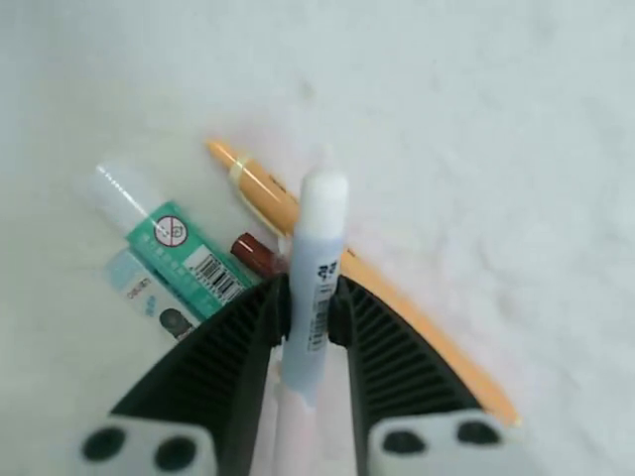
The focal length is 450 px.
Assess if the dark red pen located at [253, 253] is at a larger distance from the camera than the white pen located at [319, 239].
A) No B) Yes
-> B
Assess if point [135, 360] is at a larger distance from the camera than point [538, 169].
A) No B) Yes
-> B
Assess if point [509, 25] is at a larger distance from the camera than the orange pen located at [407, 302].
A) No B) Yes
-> A
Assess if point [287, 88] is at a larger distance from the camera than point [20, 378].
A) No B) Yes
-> A
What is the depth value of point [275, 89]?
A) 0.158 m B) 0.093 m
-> A
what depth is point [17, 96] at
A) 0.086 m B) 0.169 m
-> B
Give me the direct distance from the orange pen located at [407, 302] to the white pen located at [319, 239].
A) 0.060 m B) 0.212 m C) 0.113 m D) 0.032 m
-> A
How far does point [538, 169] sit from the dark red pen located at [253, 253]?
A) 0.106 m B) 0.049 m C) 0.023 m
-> A
